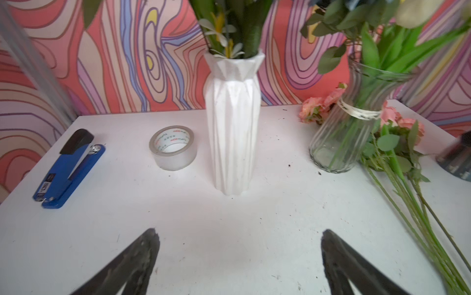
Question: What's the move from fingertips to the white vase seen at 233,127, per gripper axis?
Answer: left: 0.4 cm, up: 0.8 cm and forward: 14.3 cm

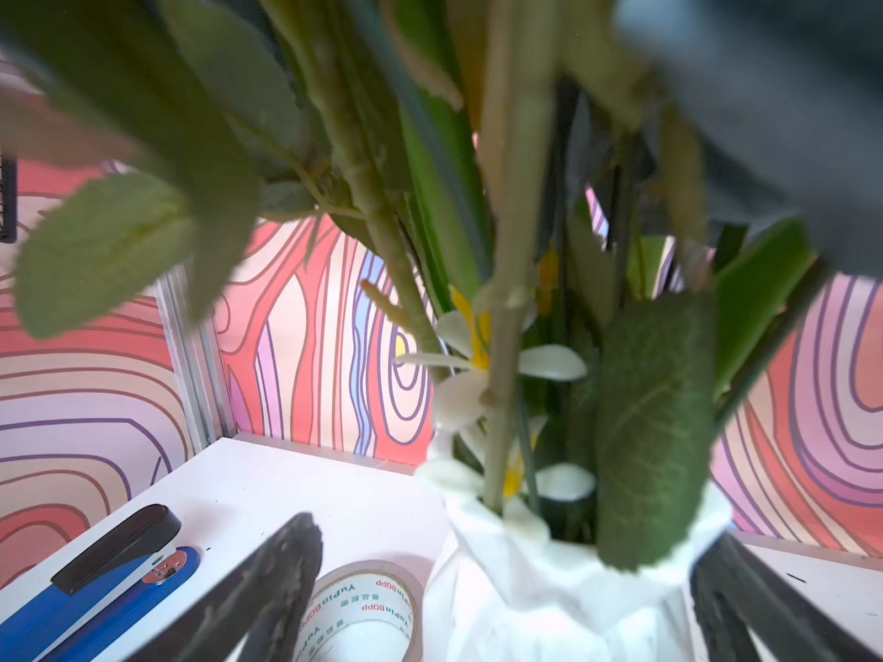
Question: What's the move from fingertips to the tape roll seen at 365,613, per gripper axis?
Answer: left: 9.9 cm, down: 22.1 cm and forward: 9.5 cm

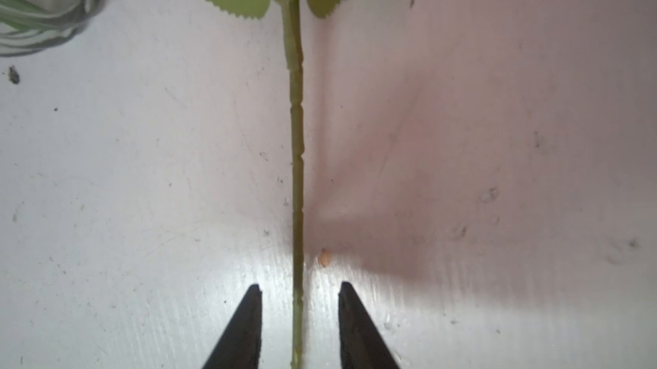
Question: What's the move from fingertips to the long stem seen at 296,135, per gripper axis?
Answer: left: 0.3 cm, up: 4.4 cm and forward: 3.5 cm

